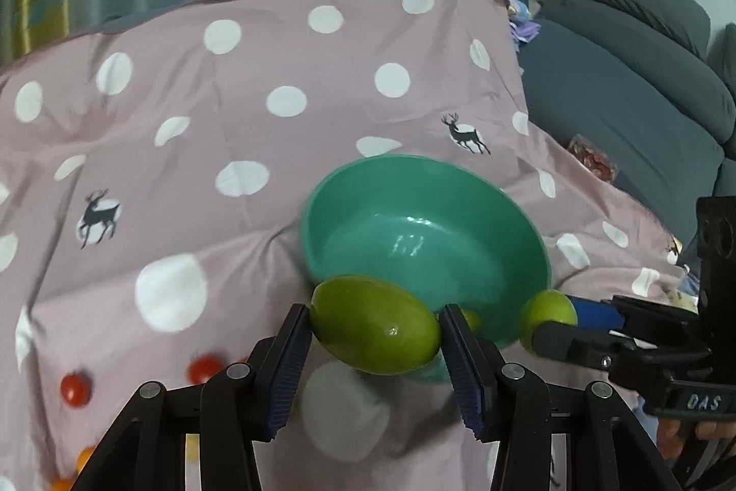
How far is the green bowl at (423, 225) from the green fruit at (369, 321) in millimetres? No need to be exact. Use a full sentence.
The distance separating the green bowl at (423, 225) and the green fruit at (369, 321) is roughly 249 mm.
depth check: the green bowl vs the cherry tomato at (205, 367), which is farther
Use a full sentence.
Given the green bowl and the cherry tomato at (205, 367), the farther one from the lens is the green bowl.
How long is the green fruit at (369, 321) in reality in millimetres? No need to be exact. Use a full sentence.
The longest visible dimension of the green fruit at (369, 321) is 47 mm.
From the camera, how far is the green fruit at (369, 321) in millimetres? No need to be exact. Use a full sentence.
The green fruit at (369, 321) lies at roughly 98 mm from the camera.
